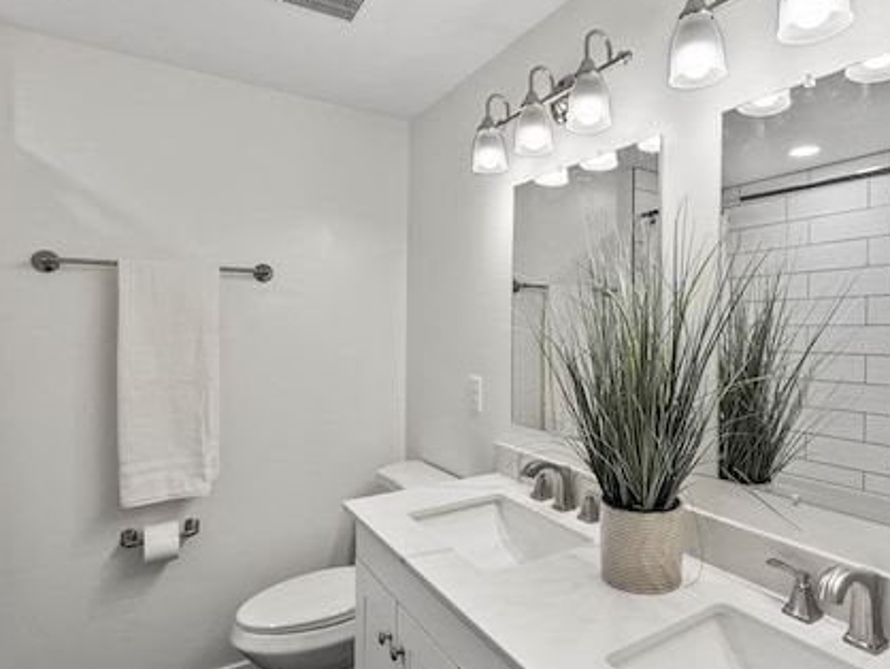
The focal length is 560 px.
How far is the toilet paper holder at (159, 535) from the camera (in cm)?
185.5
